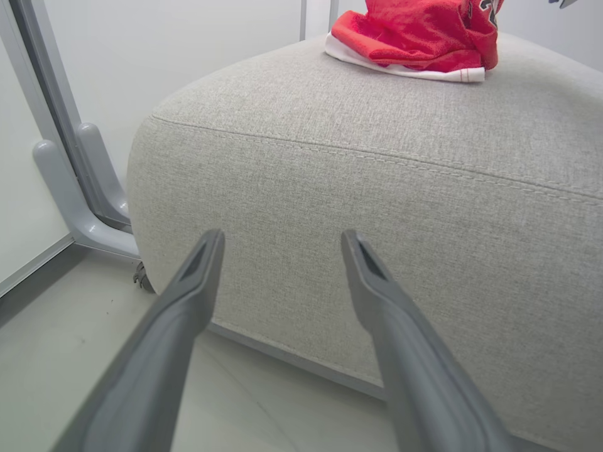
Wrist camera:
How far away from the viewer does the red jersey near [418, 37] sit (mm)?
Maybe 258 mm.
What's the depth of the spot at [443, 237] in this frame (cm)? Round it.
The camera is 20 cm from the spot at [443, 237].
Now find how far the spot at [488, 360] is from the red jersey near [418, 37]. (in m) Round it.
roughly 0.27 m
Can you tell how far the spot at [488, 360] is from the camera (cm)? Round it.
23 cm or so.
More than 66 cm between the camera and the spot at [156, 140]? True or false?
False.
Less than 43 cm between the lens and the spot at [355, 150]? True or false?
True.
